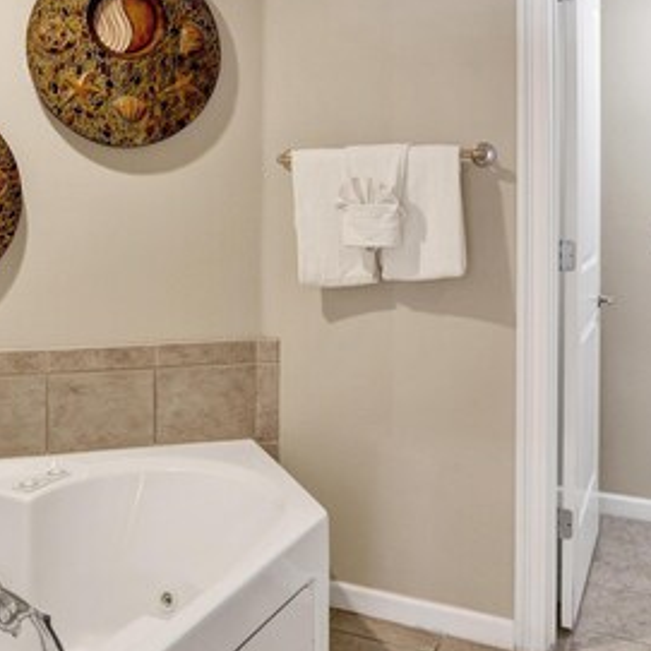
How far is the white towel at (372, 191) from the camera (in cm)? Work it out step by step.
Edge pixels: (375, 145), (368, 249)
Real span ~ 29.3 cm
Span in the image = sqrt((375 - 368)**2 + (249 - 145)**2) = 104 px
Focal length ~ 810 px
Distance = focal length * real span / span in the image = 810 * 29.3 / 104 = 228.2 cm
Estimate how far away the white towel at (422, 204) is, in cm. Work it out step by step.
Edge pixels: (422, 144), (422, 281)
Real span ~ 37.9 cm
Span in the image = 281 - 144 = 137 px
Distance = focal length * real span / span in the image = 810 * 37.9 / 137 = 224.1 cm
